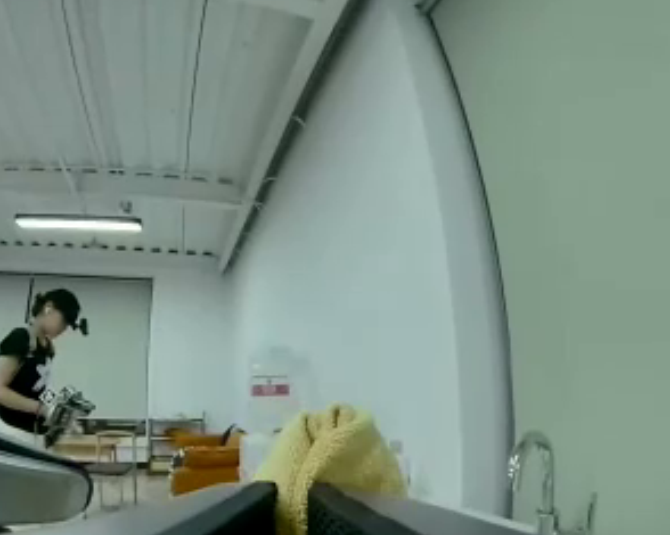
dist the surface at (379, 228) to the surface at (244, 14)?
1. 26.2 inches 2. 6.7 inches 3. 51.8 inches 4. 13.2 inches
3
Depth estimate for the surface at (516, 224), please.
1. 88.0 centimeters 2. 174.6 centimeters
1
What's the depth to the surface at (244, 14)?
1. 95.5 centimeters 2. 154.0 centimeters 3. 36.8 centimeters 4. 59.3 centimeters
2
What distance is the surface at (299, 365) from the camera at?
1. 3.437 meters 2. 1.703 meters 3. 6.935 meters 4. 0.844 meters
2
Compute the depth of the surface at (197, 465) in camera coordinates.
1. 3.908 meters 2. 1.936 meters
2
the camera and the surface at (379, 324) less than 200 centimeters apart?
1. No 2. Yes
2
